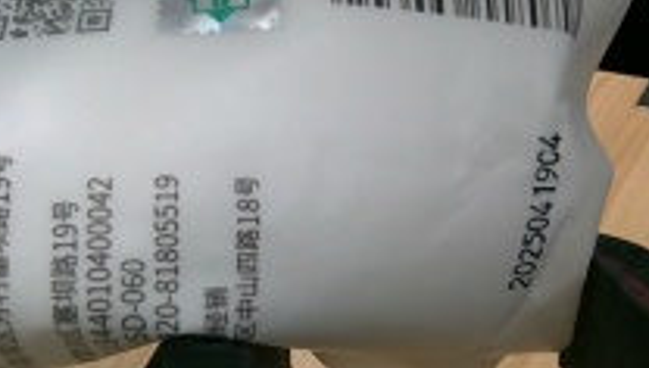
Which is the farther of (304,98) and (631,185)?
(631,185)

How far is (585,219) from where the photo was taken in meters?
0.075

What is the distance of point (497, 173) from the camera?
70mm

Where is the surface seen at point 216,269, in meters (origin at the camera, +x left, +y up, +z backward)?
(0.010, -0.008, -0.065)

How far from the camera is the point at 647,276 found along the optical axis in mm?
76

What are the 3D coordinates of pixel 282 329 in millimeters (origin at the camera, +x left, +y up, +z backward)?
(4, -15, -69)

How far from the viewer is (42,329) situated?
65mm

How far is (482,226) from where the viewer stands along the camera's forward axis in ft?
0.230

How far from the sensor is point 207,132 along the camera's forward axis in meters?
0.066

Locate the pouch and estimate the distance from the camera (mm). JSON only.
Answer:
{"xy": [170, 166], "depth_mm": 65}

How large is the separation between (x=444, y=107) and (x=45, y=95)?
39mm

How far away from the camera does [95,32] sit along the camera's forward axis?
0.069 m

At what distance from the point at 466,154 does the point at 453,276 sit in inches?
0.51

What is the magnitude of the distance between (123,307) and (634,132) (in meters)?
0.305

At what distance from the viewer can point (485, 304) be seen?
7.4 centimetres

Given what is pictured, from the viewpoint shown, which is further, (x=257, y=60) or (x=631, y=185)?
(x=631, y=185)

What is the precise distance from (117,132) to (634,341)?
0.059 m
